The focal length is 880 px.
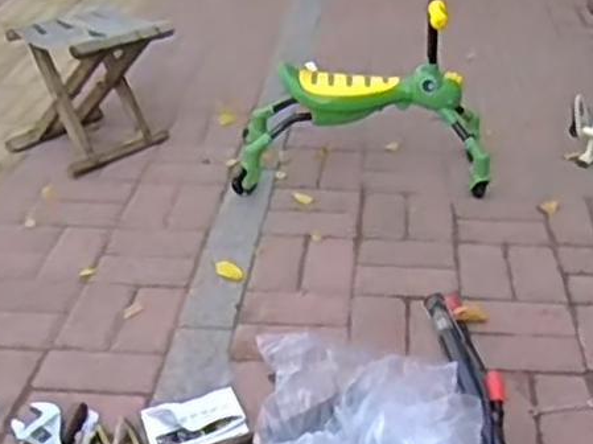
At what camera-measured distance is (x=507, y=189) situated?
6.217ft

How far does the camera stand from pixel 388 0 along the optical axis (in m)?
2.852

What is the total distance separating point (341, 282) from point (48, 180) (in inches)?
27.58

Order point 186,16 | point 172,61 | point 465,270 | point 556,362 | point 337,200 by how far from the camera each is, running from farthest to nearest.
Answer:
point 186,16
point 172,61
point 337,200
point 465,270
point 556,362

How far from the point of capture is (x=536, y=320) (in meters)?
1.491

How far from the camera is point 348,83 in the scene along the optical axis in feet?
5.994

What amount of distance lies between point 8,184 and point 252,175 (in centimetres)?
51.5

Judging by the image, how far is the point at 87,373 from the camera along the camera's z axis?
1431 millimetres

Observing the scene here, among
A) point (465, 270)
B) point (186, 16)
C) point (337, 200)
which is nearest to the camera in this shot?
point (465, 270)

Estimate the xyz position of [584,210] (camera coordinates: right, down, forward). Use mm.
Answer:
(606, -24, 1812)

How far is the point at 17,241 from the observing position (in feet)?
5.624

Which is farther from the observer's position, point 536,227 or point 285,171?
point 285,171

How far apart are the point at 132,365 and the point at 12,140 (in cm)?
83.2

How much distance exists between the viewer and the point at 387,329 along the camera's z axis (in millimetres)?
1473

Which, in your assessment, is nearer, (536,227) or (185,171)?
(536,227)

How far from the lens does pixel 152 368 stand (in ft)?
4.711

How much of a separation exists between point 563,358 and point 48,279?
3.023ft

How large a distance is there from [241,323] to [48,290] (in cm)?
36.0

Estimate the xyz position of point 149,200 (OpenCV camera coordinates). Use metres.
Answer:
(-0.304, -0.045, 1.852)

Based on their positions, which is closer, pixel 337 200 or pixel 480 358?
pixel 480 358

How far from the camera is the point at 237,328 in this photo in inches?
59.25

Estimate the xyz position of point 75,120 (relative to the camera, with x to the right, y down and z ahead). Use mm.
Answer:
(-484, -221, 1979)

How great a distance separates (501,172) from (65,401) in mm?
1074
